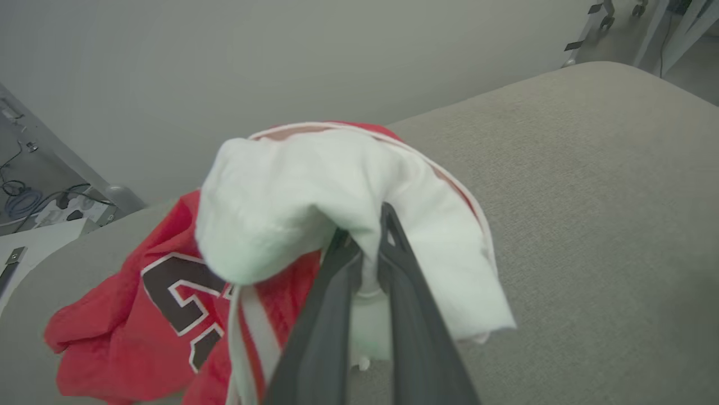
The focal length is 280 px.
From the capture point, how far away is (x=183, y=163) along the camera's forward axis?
1.812 feet

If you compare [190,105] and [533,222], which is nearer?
[533,222]

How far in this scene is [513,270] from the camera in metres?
0.254

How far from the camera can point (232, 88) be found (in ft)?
1.578

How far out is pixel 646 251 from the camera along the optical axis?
25.9cm

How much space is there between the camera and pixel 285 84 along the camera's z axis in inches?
20.08

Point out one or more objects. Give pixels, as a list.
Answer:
- garment (101, 343)

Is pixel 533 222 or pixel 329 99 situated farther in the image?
pixel 329 99

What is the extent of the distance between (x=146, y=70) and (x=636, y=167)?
0.700 meters

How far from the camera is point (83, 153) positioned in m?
0.469

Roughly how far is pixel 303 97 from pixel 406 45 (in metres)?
0.231

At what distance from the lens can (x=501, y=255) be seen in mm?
264

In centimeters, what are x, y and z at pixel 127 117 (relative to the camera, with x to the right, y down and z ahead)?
(-39.2, -12.8, 45.3)

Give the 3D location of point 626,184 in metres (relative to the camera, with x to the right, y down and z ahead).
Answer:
(0.317, -0.010, 0.311)

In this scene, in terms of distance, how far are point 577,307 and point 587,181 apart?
6.43 inches

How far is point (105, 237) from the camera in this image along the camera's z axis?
1.090ft

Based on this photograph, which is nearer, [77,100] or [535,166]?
[535,166]

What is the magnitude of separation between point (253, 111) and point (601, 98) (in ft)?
1.989
